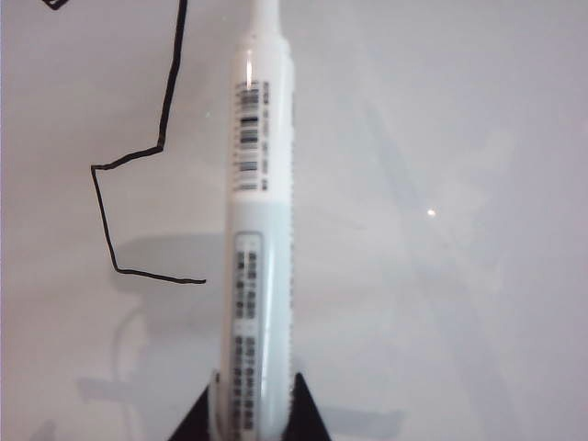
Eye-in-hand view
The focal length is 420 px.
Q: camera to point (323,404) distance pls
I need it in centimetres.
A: 22.1 cm.
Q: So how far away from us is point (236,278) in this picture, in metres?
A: 0.078 m.
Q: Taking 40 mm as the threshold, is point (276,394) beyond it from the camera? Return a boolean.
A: True
